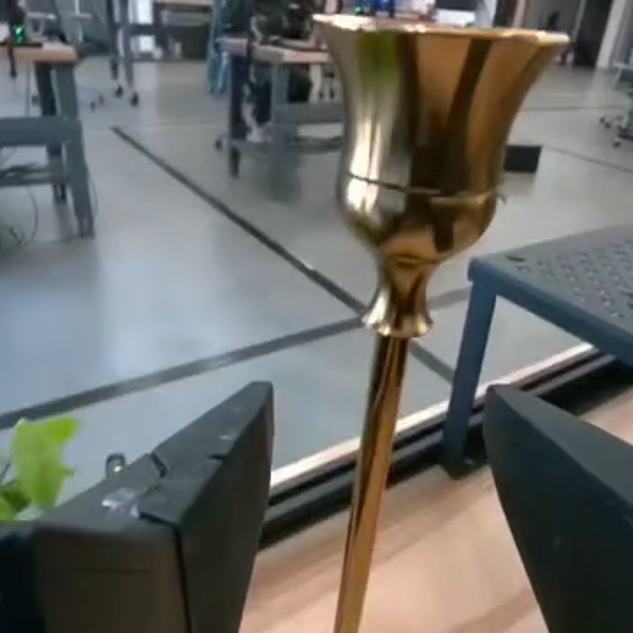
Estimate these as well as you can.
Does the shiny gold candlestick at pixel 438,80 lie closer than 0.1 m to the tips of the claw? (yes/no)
Yes.
